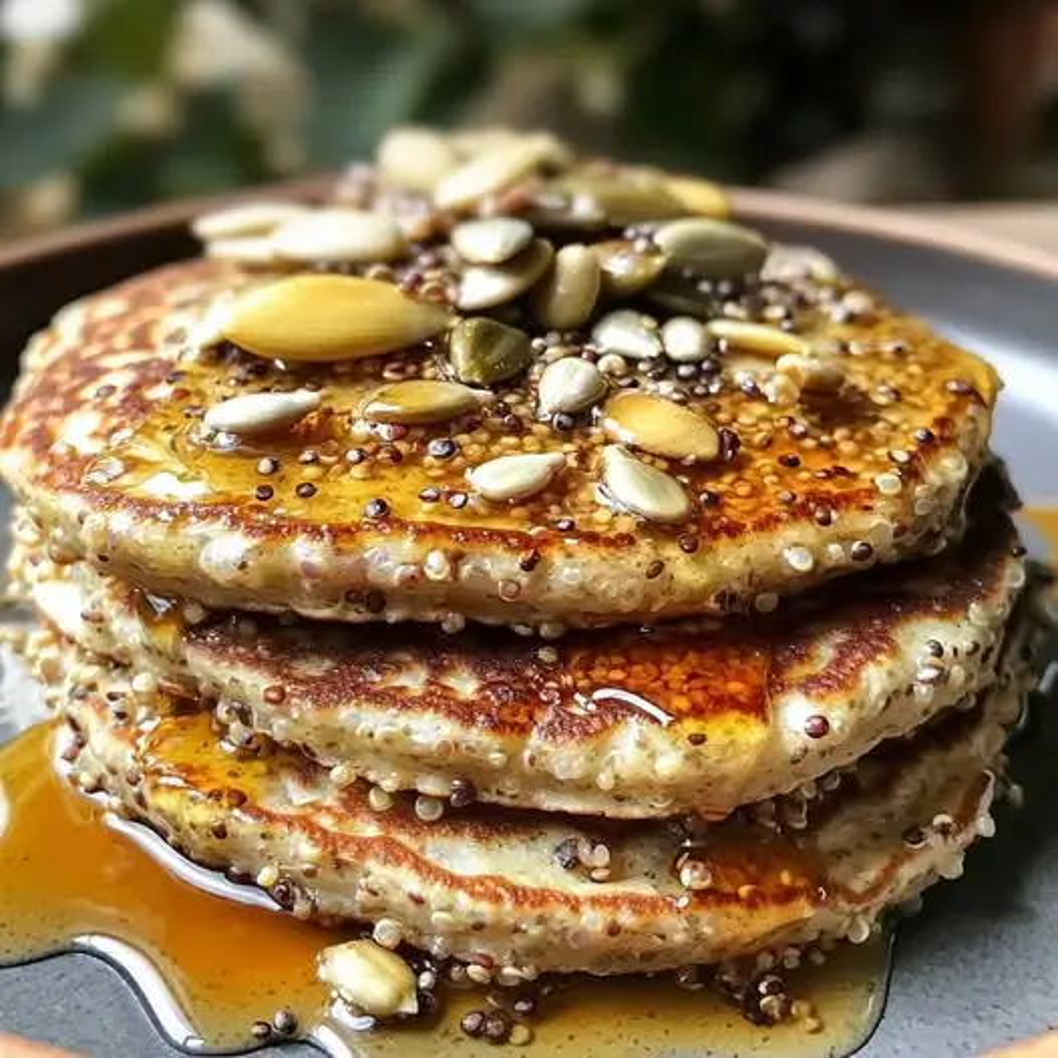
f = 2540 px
i need the depth for the seed on plate seen at [328, 318]
1) 49.4 cm 2) 27.3 cm 3) 15.1 cm 4) 8.4 cm
2
Please give distance of the seed on plate seen at [328, 318] from the pancake seen at [576, 686].
1) 5.2 cm 2) 3.5 cm
1
Work out how far the pancake seen at [576, 686] is from the camera's viewpoint.
1) 24.9 cm 2) 12.0 cm
1
Tell me how wide the seed on plate seen at [328, 318] is.
0.9 cm
